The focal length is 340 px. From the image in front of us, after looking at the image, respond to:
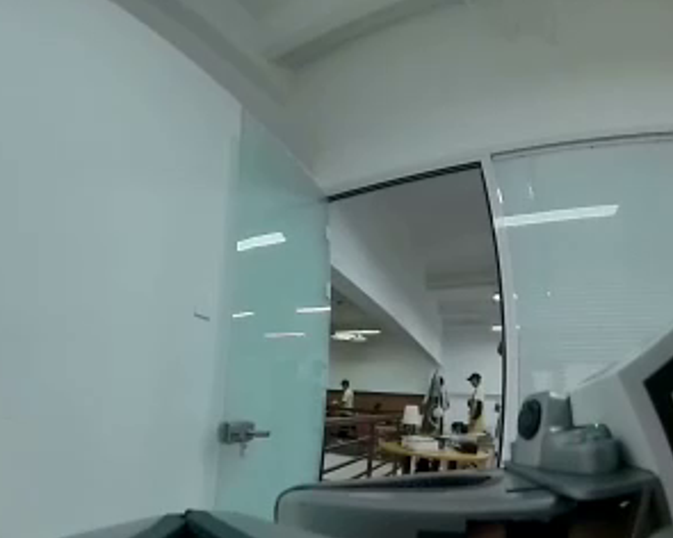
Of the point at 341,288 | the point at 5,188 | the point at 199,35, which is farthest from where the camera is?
the point at 341,288

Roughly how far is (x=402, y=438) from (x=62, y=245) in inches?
133.17

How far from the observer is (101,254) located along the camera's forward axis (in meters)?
0.815

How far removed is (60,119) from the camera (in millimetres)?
753

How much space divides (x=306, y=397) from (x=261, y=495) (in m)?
0.539

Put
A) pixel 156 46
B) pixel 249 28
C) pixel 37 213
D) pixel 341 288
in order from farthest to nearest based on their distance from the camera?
pixel 341 288 > pixel 249 28 > pixel 156 46 > pixel 37 213

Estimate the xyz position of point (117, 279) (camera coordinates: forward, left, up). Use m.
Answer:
(0.853, 0.610, -0.009)

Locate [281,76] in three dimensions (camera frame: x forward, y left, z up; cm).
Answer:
(249.9, 30.6, 142.1)

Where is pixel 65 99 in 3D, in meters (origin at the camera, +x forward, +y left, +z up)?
(0.774, 0.717, 0.552)

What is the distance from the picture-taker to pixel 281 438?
4.563ft

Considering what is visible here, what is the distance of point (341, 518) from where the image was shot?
107mm

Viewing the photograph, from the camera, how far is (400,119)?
7.429ft

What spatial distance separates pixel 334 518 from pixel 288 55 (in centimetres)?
300.6

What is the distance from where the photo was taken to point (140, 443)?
0.819m

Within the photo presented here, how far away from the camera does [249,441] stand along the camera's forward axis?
3.712 ft

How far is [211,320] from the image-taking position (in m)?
1.204

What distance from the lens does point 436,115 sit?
2189 millimetres

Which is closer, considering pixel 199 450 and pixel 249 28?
pixel 199 450

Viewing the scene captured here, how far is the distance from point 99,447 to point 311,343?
3.859 feet

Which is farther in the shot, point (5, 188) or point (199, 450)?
point (199, 450)

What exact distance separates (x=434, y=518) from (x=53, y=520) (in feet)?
3.214

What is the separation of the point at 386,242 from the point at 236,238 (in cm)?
237.4
